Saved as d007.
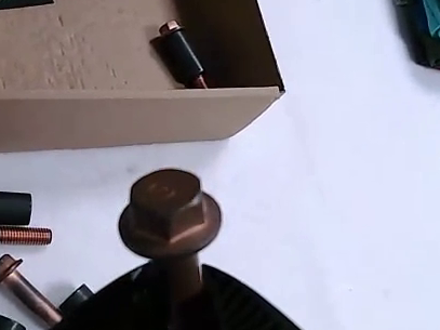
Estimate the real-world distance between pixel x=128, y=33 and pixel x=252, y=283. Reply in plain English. Measured point to point, pixel x=128, y=33 and pixel x=252, y=283 are 19.5 cm apart.
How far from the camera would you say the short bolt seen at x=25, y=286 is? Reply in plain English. The short bolt seen at x=25, y=286 sits 24.5 cm from the camera.
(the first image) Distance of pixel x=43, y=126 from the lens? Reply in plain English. Measured from the camera, pixel x=43, y=126 is 25.8 cm away.
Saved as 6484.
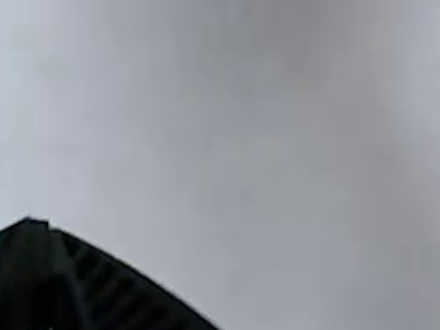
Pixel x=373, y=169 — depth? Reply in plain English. Looking through the camera, pixel x=373, y=169 is about 18.4 cm away.
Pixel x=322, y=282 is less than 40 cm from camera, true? yep
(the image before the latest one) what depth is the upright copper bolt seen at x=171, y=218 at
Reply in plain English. From where the picture was taken, the upright copper bolt seen at x=171, y=218 is about 10.5 cm away.
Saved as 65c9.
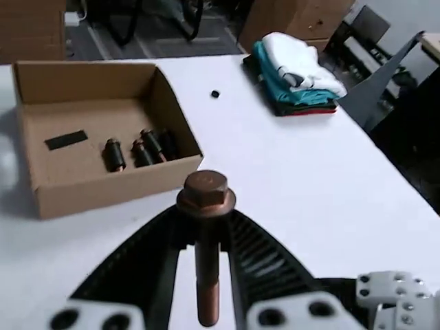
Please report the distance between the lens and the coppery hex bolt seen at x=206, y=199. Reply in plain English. The coppery hex bolt seen at x=206, y=199 lies at roughly 11.8 cm from the camera.
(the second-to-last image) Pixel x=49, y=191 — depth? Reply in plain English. The distance between the lens and pixel x=49, y=191 is 16.6 cm.
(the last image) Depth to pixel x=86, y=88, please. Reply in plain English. The camera is separated from pixel x=86, y=88 by 44.0 cm.
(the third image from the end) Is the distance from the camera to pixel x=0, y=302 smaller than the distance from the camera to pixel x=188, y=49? yep
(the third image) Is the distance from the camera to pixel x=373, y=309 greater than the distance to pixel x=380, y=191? nope
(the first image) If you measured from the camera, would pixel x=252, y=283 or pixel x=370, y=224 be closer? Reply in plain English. Measured from the camera, the closer of pixel x=252, y=283 and pixel x=370, y=224 is pixel x=252, y=283.
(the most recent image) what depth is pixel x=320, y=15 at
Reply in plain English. Pixel x=320, y=15 is at a depth of 212.7 cm.
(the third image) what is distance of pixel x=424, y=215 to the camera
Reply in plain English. Pixel x=424, y=215 is at a depth of 58.6 cm.
